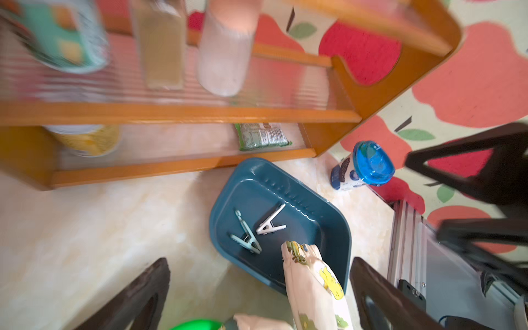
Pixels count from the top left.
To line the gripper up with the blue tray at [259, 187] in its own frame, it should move 0.1 inches to the left and 4.9 inches down.
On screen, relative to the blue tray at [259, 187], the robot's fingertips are lower.
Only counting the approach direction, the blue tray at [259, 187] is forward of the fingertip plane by 9.9 inches.
